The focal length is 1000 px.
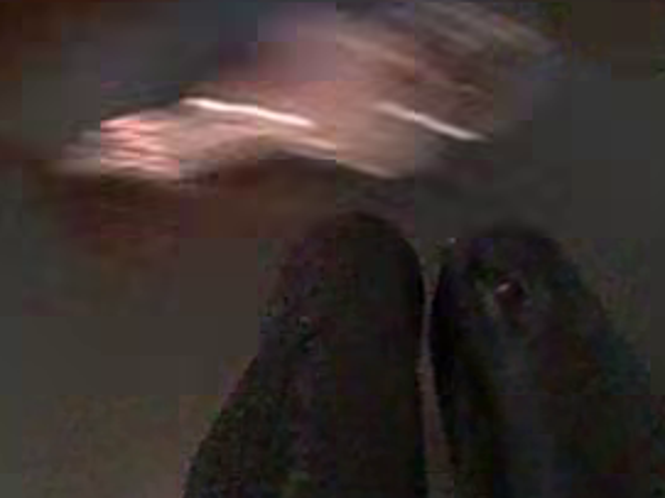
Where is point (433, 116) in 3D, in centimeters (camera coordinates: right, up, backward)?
(1.6, 2.1, -15.8)

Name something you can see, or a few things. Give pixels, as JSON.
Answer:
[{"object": "keys", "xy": [312, 101]}]

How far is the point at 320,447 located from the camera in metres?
0.064

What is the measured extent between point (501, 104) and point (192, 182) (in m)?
0.054

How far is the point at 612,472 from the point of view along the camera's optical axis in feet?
0.210

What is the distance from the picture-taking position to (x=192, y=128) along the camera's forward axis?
0.170 meters

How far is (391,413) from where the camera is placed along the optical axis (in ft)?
0.226

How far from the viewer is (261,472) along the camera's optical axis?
0.065 m

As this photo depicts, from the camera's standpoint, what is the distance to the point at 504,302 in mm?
81

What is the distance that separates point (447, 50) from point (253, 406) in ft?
0.322

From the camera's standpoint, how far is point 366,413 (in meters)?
0.068

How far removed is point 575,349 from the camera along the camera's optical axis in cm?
7.4

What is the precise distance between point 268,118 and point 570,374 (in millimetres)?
103

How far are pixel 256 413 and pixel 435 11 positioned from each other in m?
0.102

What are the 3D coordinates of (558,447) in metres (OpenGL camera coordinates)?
(0.015, -0.013, -0.065)
